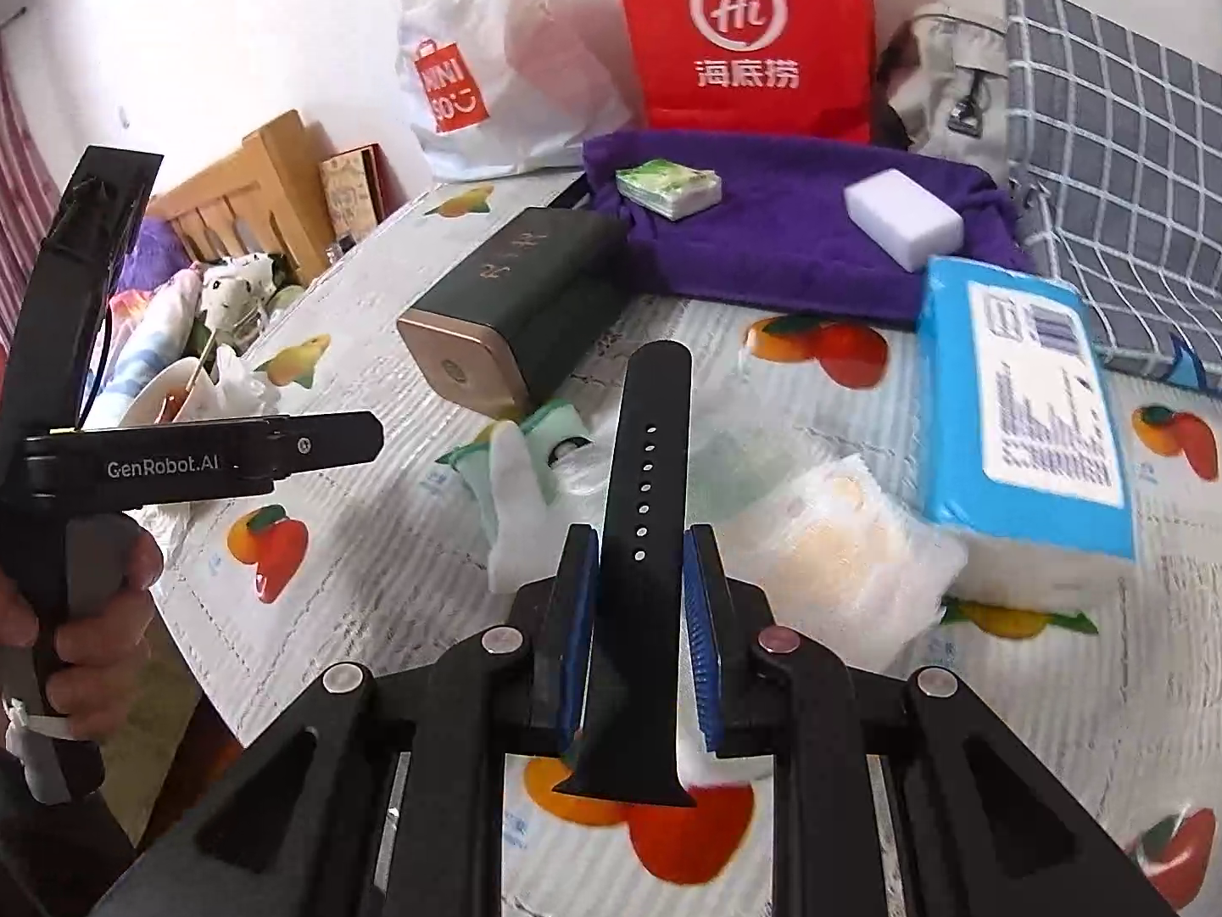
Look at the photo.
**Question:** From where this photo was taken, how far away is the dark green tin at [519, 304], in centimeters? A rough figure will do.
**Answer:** 25

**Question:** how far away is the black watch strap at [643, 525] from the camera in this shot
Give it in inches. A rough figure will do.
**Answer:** 5

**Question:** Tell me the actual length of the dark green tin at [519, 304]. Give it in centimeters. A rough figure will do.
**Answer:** 15

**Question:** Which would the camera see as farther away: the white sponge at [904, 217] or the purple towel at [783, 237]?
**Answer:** purple towel

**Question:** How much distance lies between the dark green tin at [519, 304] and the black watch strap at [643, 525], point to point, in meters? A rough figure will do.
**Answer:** 0.16

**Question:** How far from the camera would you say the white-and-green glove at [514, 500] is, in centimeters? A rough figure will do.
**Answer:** 23

